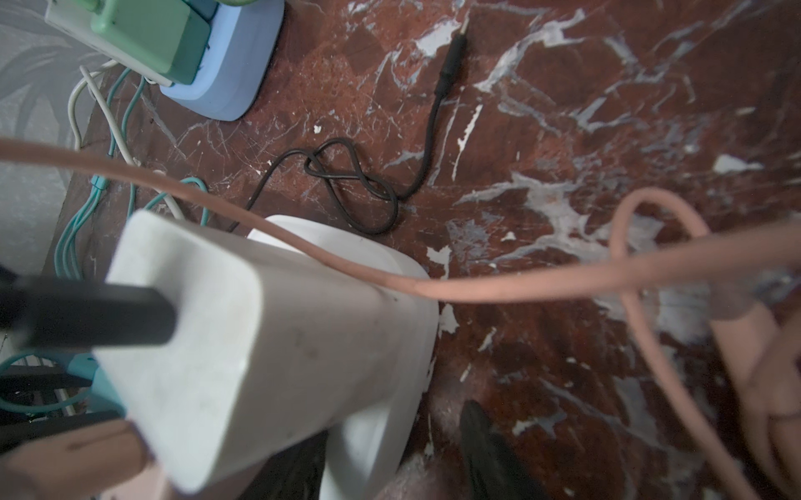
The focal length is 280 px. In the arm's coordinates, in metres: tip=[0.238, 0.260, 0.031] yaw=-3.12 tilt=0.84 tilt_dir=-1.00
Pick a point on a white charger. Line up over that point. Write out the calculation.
White charger: pixel (225, 329)
Going straight down, the gripper lands at: (387, 412)
Offset right in the picture ≈ 0.011 m (as if seen from straight overhead; perspective puts the point's pixel left of the landing spot)
Offset up in the picture ≈ 0.027 m
Picture right, in the arm's axes = (cos(yaw), sin(yaw)) = (cos(-3.12), sin(-3.12)) = (-1.000, -0.022)
Picture up, in the arm's axes = (-sin(yaw), cos(yaw)) = (0.022, -1.000)
Move = offset right × picture right + offset up × picture up = 0.011 × (-1.000, -0.022) + 0.027 × (0.022, -1.000) = (-0.010, -0.027) m
Target = tip + move = (0.238, 0.260) + (-0.010, -0.027) = (0.228, 0.233) m
Length of the move = √((-0.010)² + (-0.027)²) = 0.029 m
Lined up before moving (within 0.02 m)? 0.029 ≥ 0.02, so no
